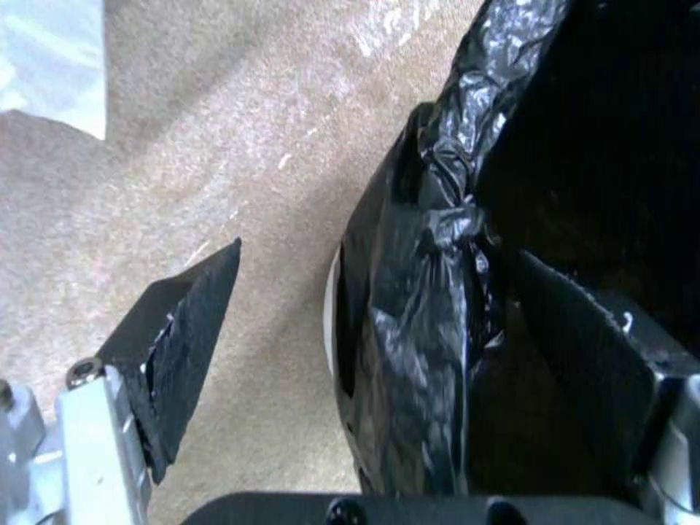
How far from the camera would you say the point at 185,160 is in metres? 0.335
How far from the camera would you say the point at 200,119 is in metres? 0.338
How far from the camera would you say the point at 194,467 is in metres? 0.342
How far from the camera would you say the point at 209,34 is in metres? 0.339
